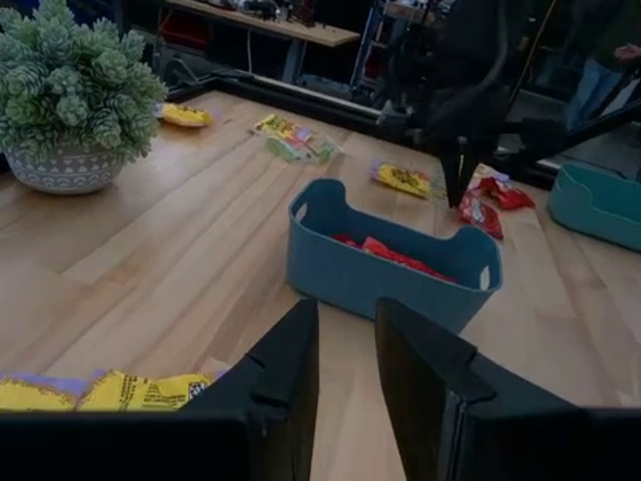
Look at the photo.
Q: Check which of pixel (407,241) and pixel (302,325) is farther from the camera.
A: pixel (407,241)
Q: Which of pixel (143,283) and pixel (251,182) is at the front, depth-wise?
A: pixel (143,283)
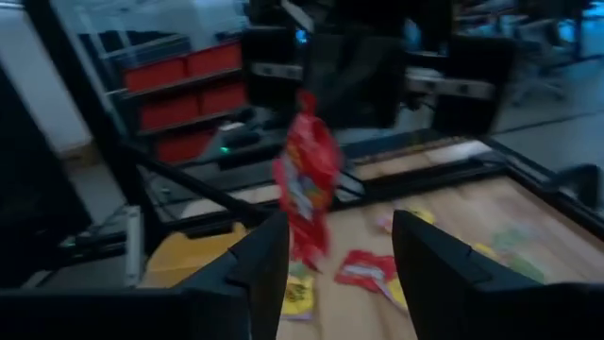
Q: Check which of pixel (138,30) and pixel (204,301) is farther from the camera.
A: pixel (138,30)
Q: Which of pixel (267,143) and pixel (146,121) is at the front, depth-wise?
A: pixel (267,143)
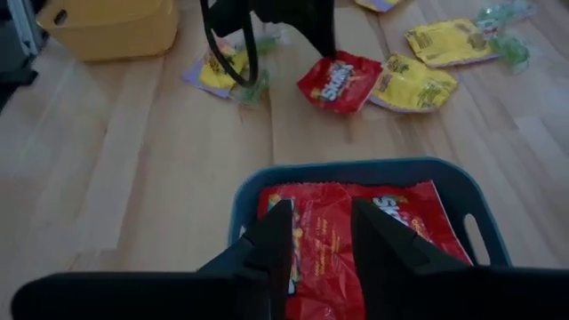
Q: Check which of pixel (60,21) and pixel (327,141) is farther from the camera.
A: pixel (60,21)
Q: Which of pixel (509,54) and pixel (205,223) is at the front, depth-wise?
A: pixel (205,223)
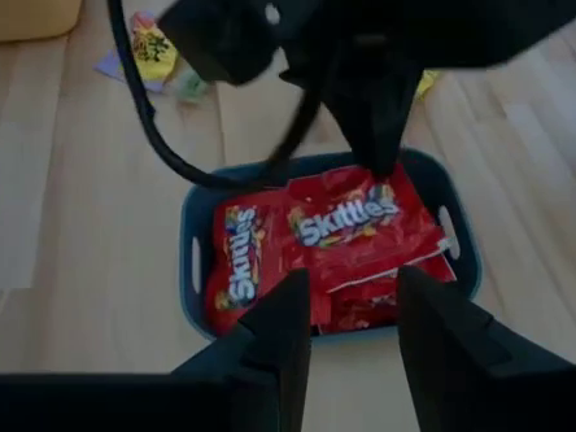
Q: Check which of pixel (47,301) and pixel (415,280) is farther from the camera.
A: pixel (47,301)
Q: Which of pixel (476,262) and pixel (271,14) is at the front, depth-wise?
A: pixel (271,14)
